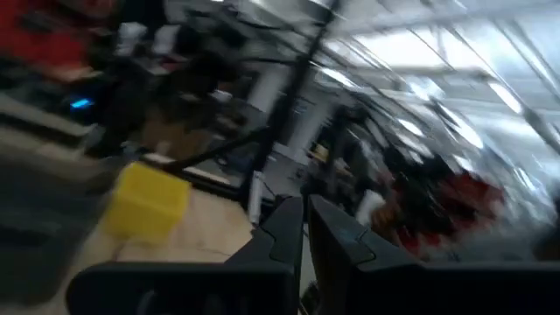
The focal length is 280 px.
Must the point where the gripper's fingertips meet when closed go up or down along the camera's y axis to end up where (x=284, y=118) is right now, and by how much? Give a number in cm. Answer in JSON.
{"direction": "up", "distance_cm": 13.8}

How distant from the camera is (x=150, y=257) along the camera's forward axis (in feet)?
1.412

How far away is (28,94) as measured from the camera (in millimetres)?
2283

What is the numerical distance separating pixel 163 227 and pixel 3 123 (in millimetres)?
484

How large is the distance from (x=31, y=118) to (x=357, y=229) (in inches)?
34.34

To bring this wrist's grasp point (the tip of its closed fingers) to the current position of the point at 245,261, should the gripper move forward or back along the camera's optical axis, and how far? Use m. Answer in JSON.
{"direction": "back", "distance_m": 0.051}

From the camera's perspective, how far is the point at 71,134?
685 millimetres

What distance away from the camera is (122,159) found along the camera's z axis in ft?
2.272

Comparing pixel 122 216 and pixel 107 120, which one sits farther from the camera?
pixel 107 120

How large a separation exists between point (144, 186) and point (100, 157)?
230mm

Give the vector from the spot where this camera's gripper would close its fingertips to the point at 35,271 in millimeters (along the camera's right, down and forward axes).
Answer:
(-263, 95, 178)

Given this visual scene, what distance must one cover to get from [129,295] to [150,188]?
0.552 m

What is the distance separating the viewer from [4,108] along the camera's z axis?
669mm

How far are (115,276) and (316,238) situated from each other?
0.213 feet

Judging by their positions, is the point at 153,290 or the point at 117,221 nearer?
the point at 153,290

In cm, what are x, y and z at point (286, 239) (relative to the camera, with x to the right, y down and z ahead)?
(0.1, 1.9, 6.9)

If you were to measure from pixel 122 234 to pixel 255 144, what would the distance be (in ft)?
1.484

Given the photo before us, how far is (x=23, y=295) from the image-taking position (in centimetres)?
28.3

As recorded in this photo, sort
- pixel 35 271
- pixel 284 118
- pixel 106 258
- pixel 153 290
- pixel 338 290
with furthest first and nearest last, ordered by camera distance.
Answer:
pixel 284 118 → pixel 106 258 → pixel 35 271 → pixel 338 290 → pixel 153 290

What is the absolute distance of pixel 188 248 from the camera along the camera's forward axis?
50.0cm

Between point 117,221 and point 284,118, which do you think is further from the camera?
point 284,118

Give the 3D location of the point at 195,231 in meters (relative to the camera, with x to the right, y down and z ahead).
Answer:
(-0.175, 0.143, 0.571)

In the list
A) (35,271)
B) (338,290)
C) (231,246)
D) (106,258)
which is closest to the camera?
(338,290)

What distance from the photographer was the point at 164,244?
478 millimetres

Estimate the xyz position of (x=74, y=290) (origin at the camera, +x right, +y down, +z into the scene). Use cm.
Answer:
(-2.5, 1.5, 3.3)

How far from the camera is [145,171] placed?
1.779 feet

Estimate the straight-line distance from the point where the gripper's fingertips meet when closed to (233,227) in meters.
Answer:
0.594
